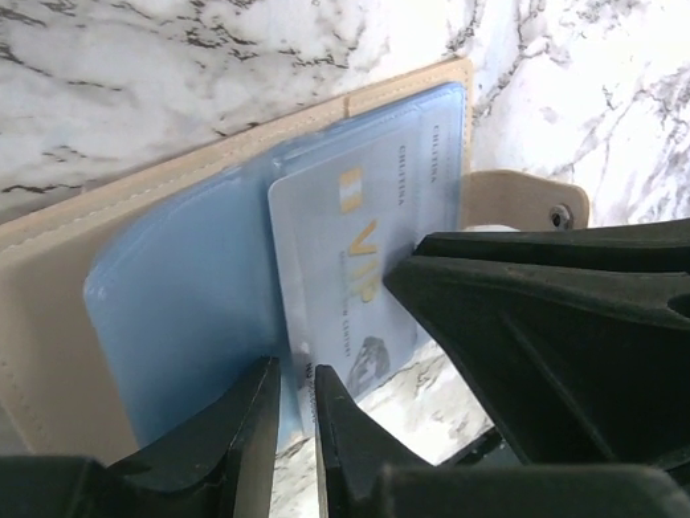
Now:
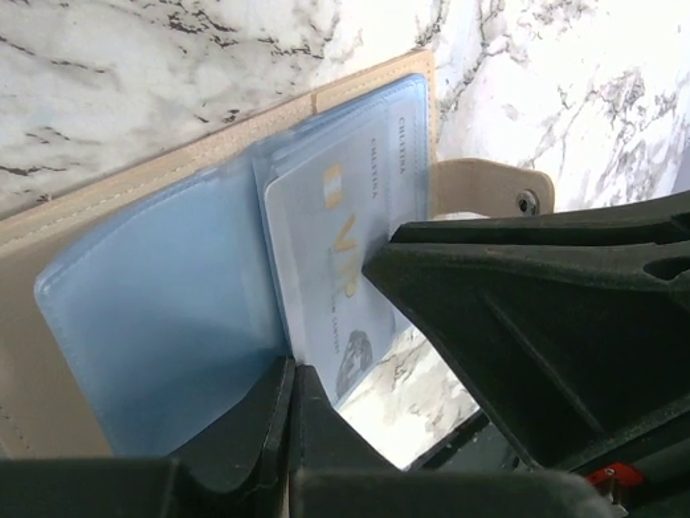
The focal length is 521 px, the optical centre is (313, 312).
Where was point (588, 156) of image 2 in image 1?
[634, 158]
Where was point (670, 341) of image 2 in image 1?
out of view
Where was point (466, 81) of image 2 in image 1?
[501, 85]
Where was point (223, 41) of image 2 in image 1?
[242, 55]
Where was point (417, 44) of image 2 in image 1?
[449, 49]
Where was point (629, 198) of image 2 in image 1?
[679, 199]
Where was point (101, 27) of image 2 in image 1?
[118, 45]
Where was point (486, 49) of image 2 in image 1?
[524, 51]
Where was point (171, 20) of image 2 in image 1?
[189, 36]
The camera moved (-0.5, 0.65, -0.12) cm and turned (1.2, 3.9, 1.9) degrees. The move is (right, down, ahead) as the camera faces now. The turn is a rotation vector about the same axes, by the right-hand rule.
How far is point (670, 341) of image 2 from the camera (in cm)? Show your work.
In image 1: out of view, so can't triangulate
Estimated depth ≈ 11.6 cm
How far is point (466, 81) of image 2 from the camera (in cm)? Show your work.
In image 1: (501, 85)
Lens distortion: small
Without the rotation = (501, 85) rotated by (-1.2, -3.9, -1.9) degrees = (453, 97)
Shift in y = 97 − 81 = 16 px
Pixels from centre = 97 − 312 = -215 px
Depth = (focal length × move down − pixels from centre × move ahead) / shift = (521 × 0.65 − (-215) × (-0.12)) / 16 = (338.65 − 25.8) / 16 = 312.85 / 16 = 19.6 cm
